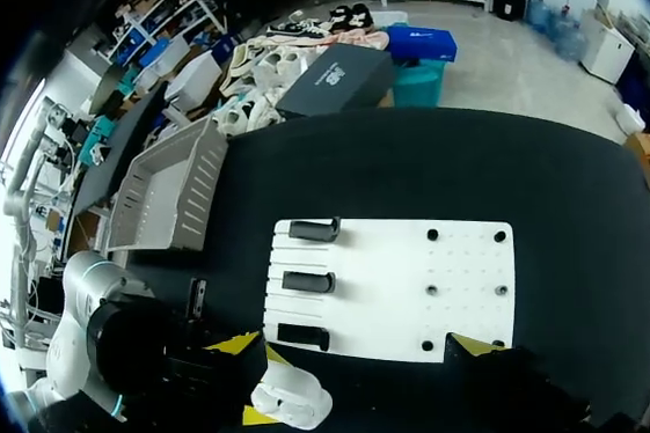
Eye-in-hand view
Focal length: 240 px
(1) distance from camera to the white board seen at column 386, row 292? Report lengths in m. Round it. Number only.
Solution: 0.26
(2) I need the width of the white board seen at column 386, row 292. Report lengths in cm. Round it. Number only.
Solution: 16
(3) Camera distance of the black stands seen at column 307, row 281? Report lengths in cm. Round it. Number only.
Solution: 26
